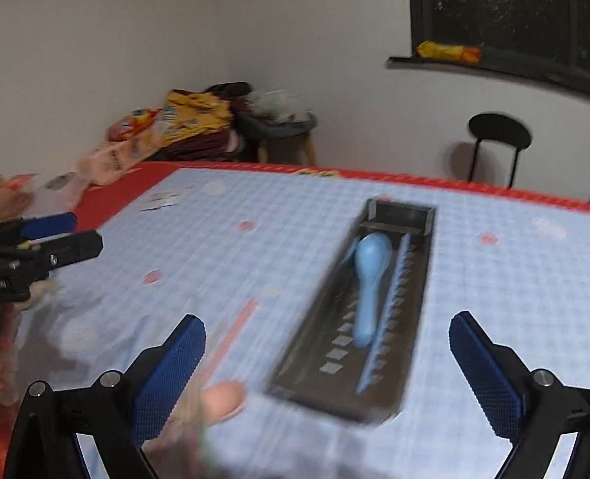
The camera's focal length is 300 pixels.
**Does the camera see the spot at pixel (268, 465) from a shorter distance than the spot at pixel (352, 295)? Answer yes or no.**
Yes.

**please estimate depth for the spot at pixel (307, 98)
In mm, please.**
The spot at pixel (307, 98) is at a depth of 1216 mm.

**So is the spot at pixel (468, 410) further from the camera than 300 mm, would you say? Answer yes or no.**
No.

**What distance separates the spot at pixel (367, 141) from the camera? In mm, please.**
In this image, the depth of the spot at pixel (367, 141) is roughly 1228 mm.

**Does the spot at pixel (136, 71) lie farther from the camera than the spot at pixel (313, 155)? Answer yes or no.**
No.

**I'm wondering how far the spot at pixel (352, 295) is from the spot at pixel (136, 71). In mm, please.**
The spot at pixel (136, 71) and the spot at pixel (352, 295) are 1018 mm apart.

